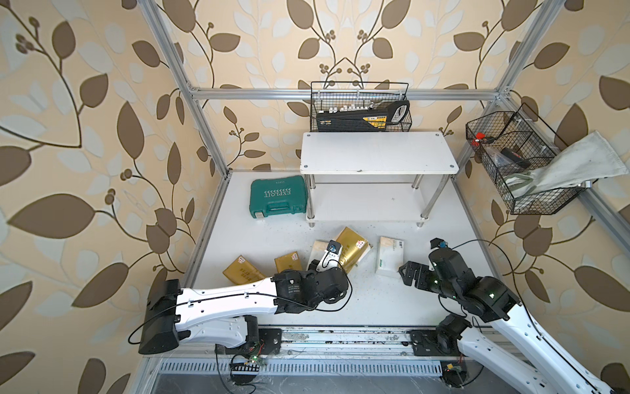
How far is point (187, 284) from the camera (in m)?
0.92
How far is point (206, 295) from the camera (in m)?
0.45
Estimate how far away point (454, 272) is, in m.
0.54
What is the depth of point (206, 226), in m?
1.09
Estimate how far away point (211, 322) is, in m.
0.45
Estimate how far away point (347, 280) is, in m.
0.56
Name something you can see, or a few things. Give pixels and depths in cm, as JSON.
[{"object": "aluminium base rail", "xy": [358, 346], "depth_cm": 75.3}, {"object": "white two-tier shelf", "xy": [425, 156], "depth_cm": 79.3}, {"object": "green plastic tool case", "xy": [282, 196], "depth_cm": 106.9}]
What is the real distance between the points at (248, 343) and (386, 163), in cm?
64.2
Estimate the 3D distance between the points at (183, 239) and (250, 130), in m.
0.53
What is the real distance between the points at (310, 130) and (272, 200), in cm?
36.3
